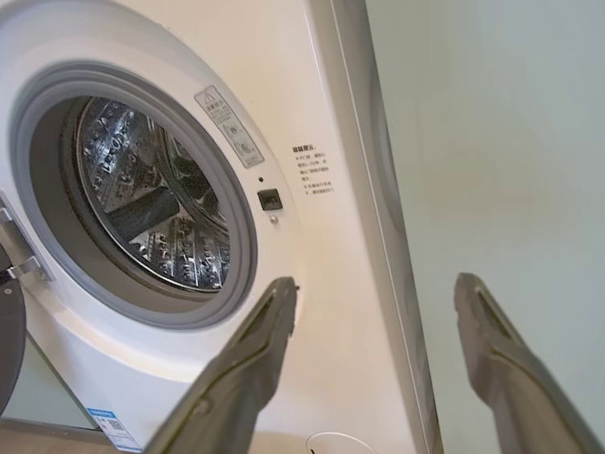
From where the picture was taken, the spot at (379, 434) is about 49.5 cm away.
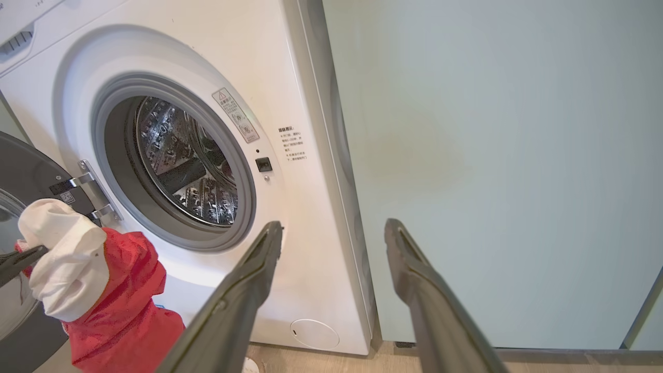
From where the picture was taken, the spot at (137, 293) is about 27.4 cm away.
